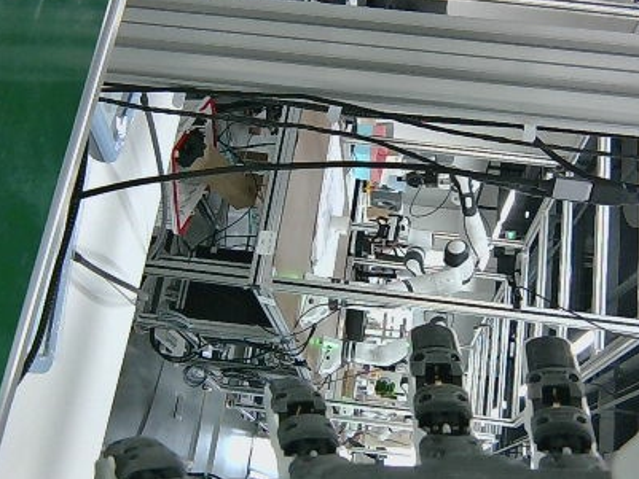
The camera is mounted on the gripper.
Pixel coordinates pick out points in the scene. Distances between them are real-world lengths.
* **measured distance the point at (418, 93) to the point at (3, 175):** 28.2cm.
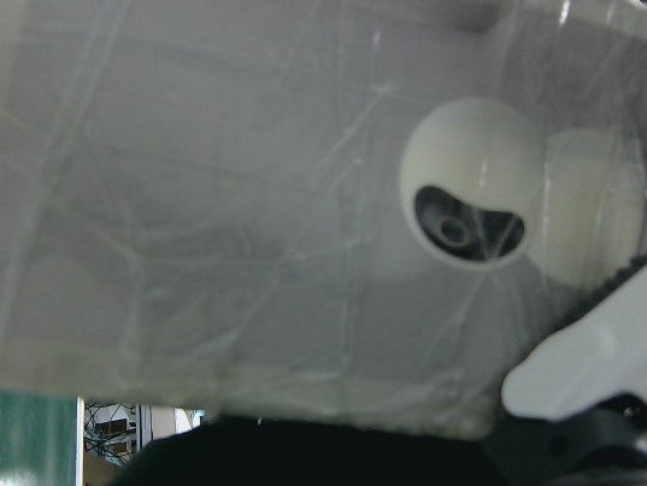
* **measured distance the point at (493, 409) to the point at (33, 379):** 15.5cm.
